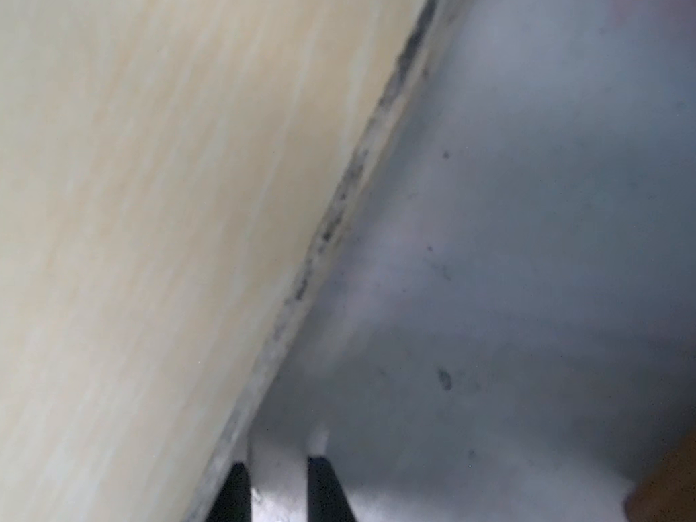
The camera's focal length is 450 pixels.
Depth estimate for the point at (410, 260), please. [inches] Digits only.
3.6
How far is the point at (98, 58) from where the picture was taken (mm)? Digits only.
63
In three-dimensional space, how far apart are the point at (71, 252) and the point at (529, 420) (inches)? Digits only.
3.7
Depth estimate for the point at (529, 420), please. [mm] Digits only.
102
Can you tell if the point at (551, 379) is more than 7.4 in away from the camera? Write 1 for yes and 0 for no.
0
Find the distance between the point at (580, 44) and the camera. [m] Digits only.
0.085
